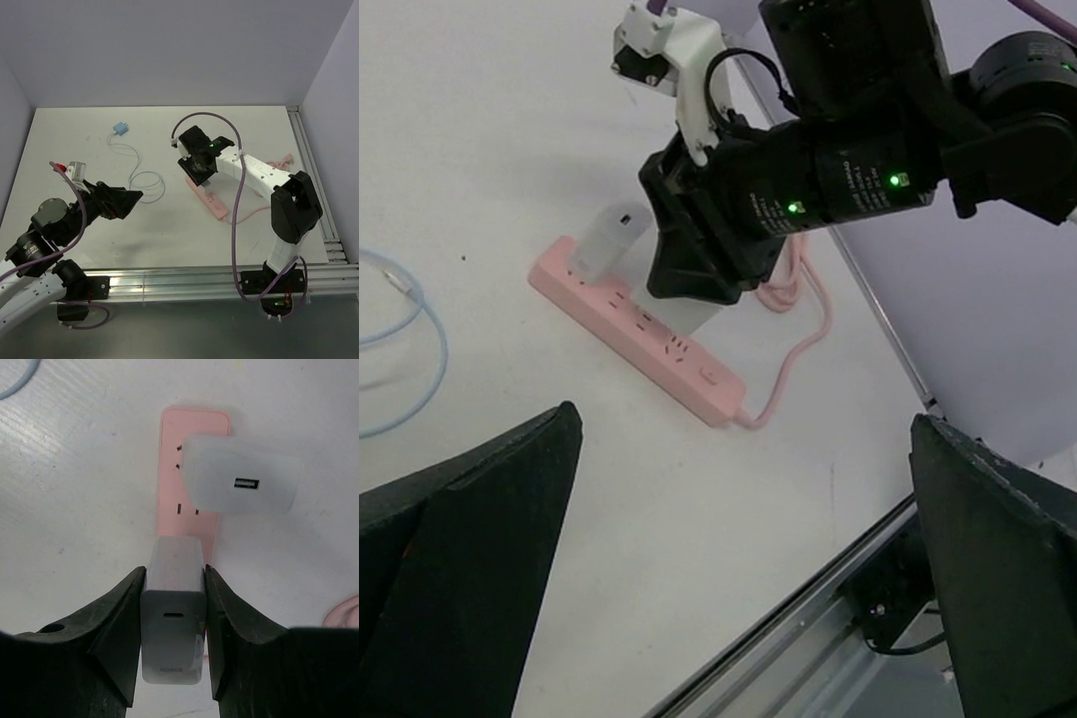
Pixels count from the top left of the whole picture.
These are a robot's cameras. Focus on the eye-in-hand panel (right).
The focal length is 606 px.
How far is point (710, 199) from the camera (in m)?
0.33
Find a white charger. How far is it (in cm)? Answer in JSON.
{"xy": [609, 237], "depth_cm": 43.6}
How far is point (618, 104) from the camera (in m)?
0.64
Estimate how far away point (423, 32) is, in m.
0.51
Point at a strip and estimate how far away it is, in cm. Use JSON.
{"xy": [646, 334], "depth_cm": 48.9}
